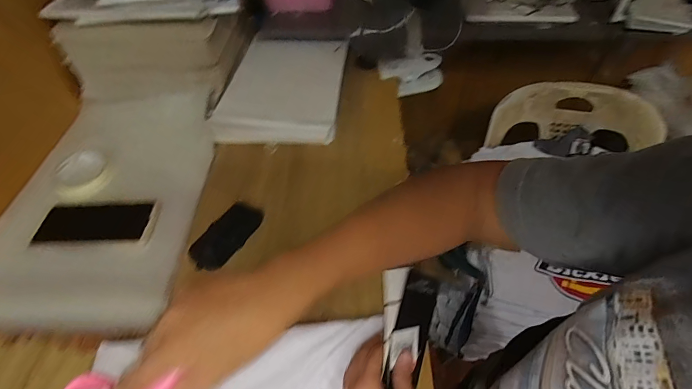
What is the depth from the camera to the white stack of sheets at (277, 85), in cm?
71.7
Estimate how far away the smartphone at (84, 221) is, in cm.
52.4
